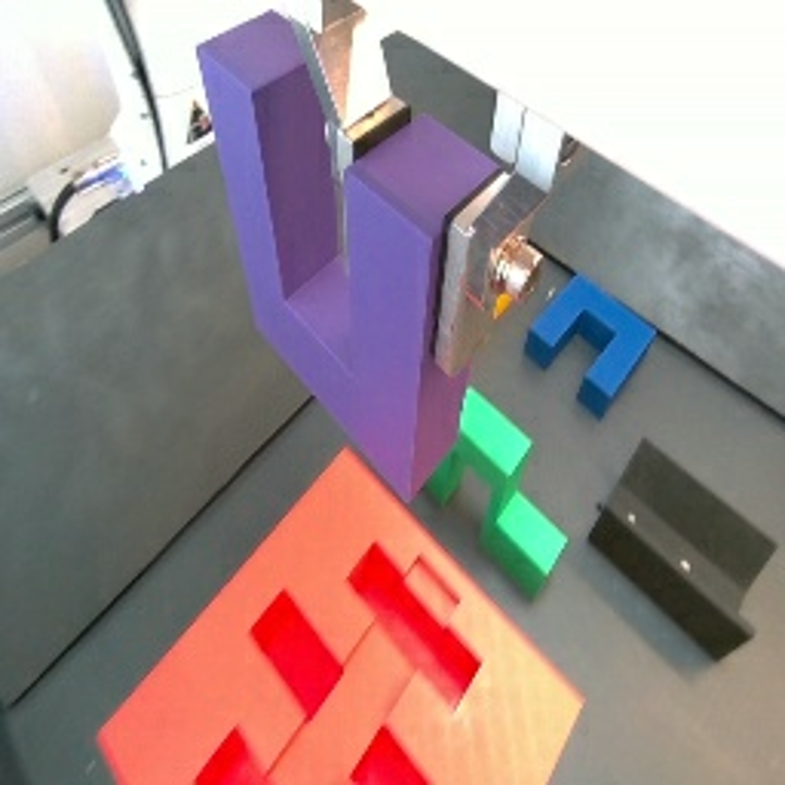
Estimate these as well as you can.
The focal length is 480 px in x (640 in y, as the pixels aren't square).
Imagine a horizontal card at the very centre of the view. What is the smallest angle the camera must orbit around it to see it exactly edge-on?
51°
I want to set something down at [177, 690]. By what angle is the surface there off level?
0°
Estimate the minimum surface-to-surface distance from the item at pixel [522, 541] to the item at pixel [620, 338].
13.9 cm
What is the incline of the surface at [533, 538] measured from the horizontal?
1°
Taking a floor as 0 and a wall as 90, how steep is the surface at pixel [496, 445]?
1°
